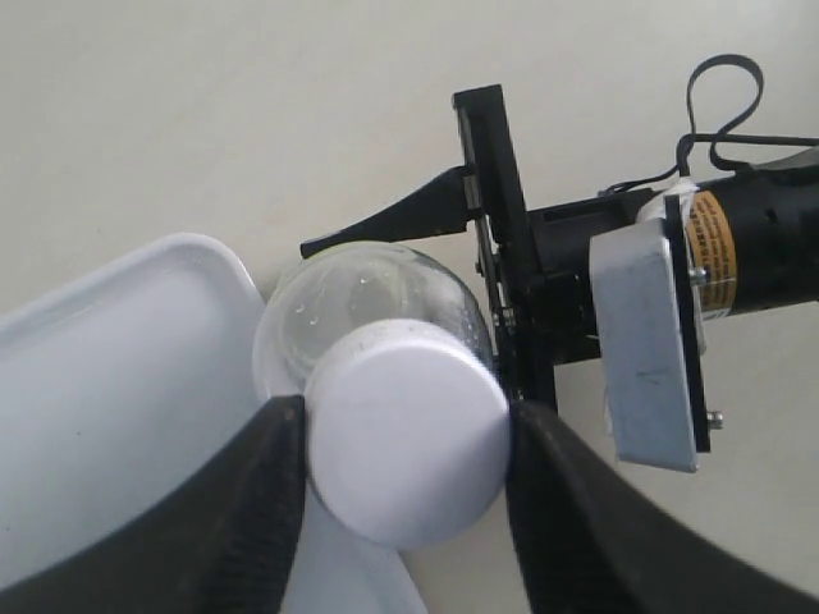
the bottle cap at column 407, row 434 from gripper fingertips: 2.1cm
